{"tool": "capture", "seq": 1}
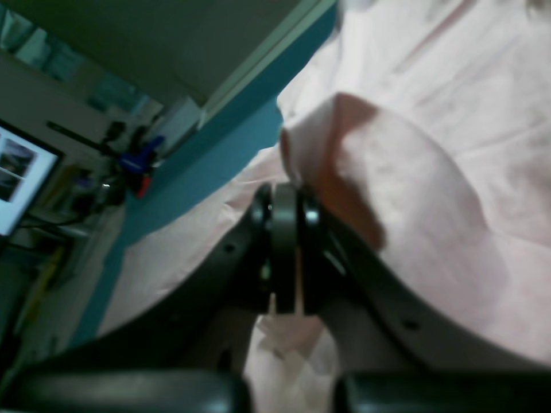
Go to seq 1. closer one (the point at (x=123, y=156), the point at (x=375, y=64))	The point at (x=375, y=64)
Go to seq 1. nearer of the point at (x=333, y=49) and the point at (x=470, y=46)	The point at (x=470, y=46)
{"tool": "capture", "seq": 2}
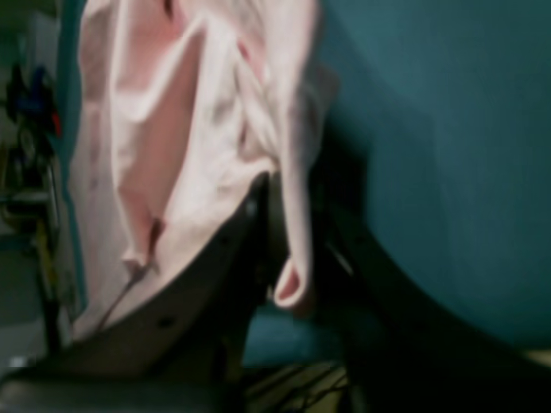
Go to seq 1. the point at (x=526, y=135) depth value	6.1 inches
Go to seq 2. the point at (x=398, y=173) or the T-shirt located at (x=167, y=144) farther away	The T-shirt located at (x=167, y=144)
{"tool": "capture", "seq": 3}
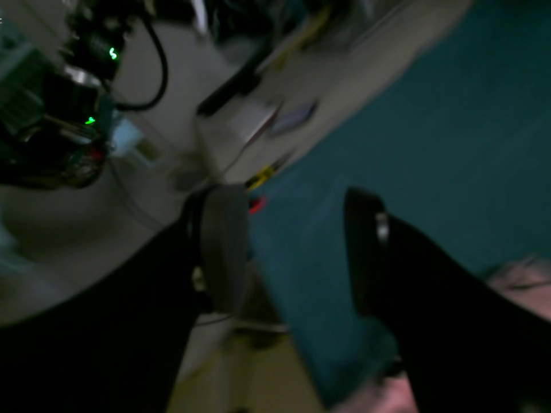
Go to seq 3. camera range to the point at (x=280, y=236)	17.4 inches
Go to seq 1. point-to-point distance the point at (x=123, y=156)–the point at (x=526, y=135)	27.0 inches
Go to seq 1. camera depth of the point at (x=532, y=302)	4.9 inches
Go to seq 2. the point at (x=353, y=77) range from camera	4.8 inches
